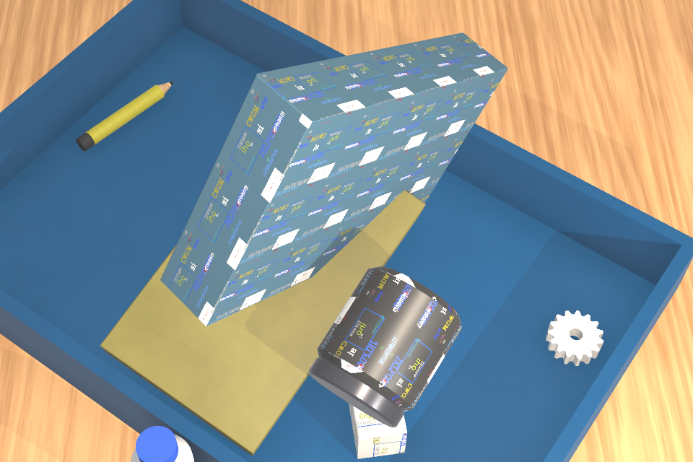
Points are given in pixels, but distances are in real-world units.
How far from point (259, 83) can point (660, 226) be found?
1.385 feet

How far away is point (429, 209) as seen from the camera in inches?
40.96

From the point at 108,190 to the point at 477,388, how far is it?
0.41 meters

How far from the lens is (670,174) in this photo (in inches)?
42.19

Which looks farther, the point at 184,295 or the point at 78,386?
the point at 78,386

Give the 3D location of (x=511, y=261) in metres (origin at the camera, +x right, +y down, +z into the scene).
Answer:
(0.155, 0.029, 1.007)

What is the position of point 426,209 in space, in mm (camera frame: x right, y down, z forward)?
(77, -21, 1040)

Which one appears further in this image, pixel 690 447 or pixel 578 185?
pixel 578 185

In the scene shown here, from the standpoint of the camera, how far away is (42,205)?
103.9cm

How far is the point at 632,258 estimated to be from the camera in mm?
988

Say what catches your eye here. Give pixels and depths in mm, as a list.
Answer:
- jar [385,344]: 804 mm
- gear [571,346]: 942 mm

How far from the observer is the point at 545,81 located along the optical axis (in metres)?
1.14

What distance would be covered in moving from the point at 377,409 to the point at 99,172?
0.42 metres

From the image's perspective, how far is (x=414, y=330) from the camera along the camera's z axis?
809 mm

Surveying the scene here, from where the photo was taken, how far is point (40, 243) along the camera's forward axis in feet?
3.33

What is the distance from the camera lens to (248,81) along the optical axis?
1133mm

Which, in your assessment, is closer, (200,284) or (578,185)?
(200,284)

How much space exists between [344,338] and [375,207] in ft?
0.42
